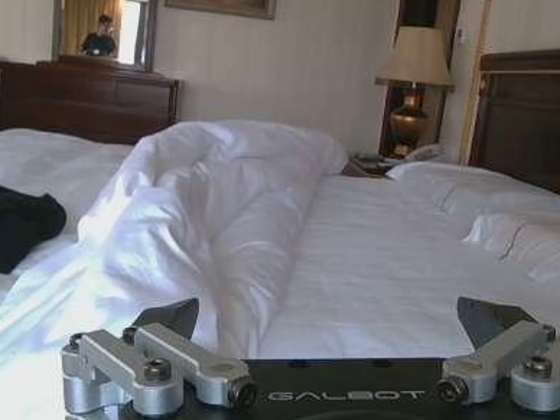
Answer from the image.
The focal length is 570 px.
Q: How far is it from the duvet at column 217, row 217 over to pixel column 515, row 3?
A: Estimated: 208 centimetres.
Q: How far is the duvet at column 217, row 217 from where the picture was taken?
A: That's 103 centimetres.
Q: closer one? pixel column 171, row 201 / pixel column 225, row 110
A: Closer: pixel column 171, row 201
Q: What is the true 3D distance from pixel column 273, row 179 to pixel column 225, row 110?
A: About 314 centimetres apart.
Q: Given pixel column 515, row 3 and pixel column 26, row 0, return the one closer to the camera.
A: Closer: pixel column 515, row 3
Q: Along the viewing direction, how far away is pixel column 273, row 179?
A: Looks like 123 centimetres.
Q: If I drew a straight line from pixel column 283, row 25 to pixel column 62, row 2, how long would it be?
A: 156 centimetres
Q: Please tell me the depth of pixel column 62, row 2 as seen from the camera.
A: It's about 393 centimetres away.
